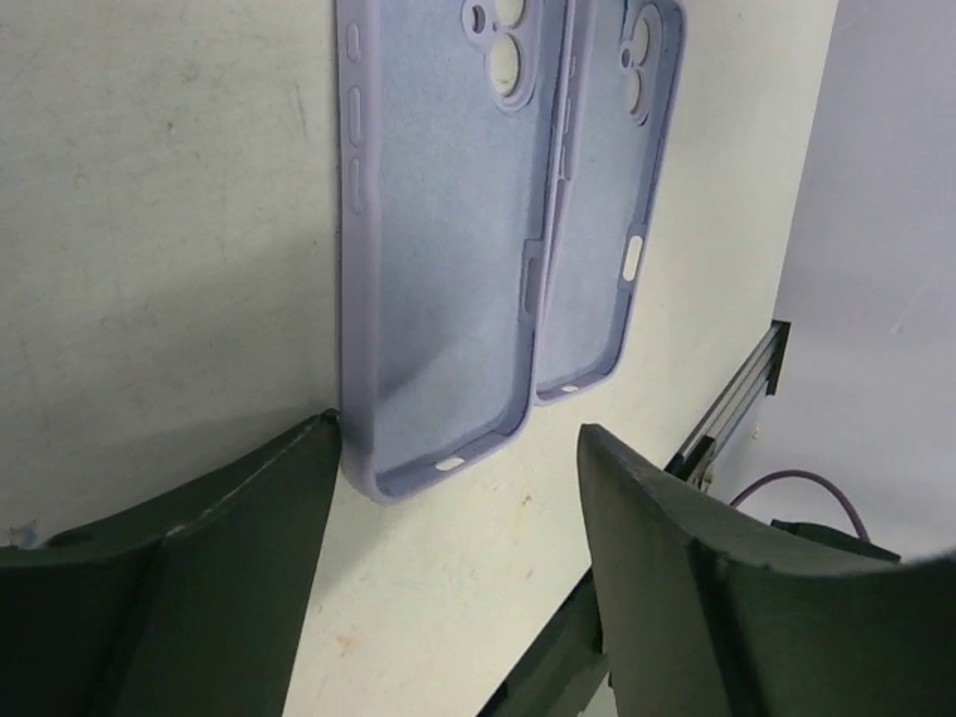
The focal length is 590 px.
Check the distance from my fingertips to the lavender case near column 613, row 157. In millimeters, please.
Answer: ~136 mm.
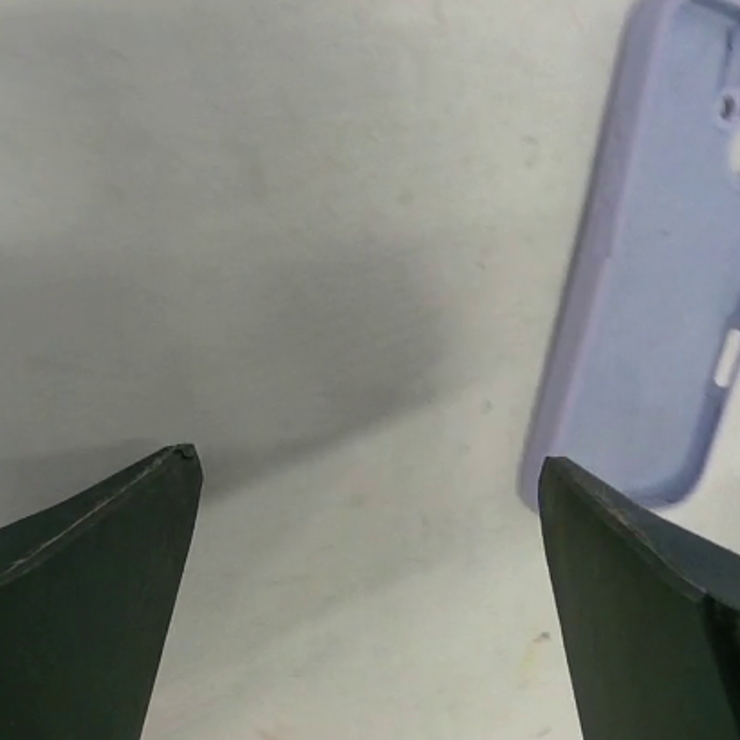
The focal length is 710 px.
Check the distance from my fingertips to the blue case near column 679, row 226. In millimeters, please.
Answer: ~126 mm.
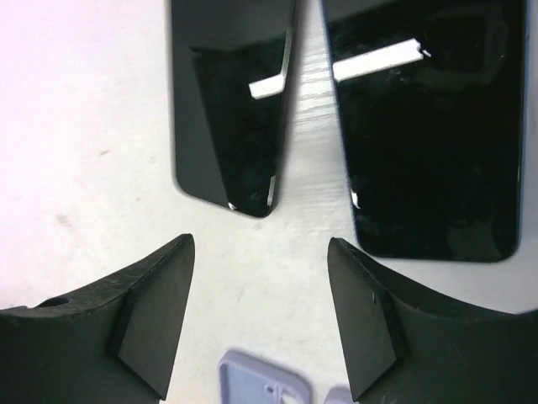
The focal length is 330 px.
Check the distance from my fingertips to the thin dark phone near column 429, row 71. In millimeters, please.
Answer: ~99 mm.
